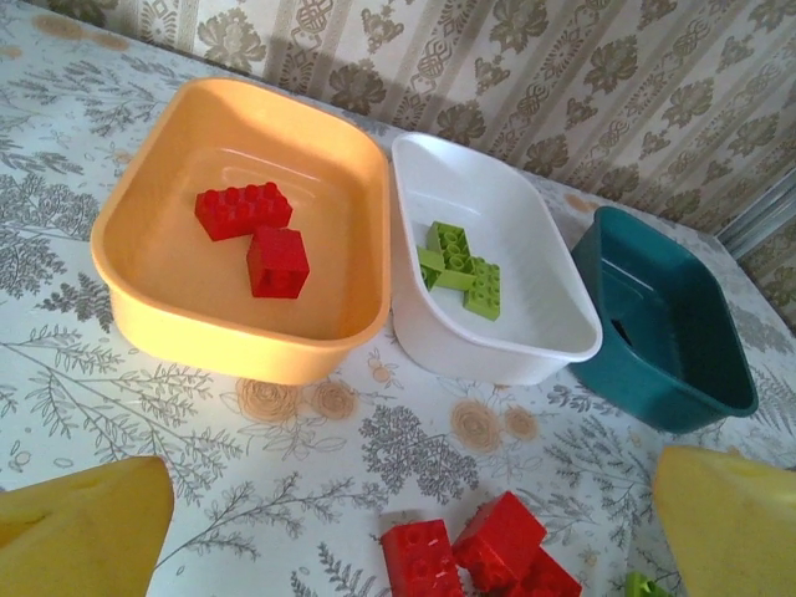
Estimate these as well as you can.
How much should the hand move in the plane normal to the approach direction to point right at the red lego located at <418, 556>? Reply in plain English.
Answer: In the gripper's frame, pointing the fingers straight at the red lego located at <418, 556> calls for a shift of 0.6 centimetres right and 15.9 centimetres down.
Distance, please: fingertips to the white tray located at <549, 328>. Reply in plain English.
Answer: From the end effector fingertips to the white tray located at <549, 328> it is 34.9 centimetres.
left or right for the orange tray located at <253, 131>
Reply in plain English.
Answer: The side of the gripper that the orange tray located at <253, 131> is on is the left.
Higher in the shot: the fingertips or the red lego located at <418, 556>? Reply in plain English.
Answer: The fingertips are higher in the shot.
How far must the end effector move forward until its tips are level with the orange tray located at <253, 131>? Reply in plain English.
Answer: In the pointing direction, the distance still to close between the jaws and the orange tray located at <253, 131> is 36.1 centimetres.
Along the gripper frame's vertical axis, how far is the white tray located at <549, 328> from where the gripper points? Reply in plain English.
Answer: For the arm to point straight at the white tray located at <549, 328>, its up/down shift in the gripper's frame is 13.4 centimetres down.
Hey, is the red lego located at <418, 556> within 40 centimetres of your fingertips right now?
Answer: yes
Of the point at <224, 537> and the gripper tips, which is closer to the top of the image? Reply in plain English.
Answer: The gripper tips are closer to the top edge than the point at <224, 537>.
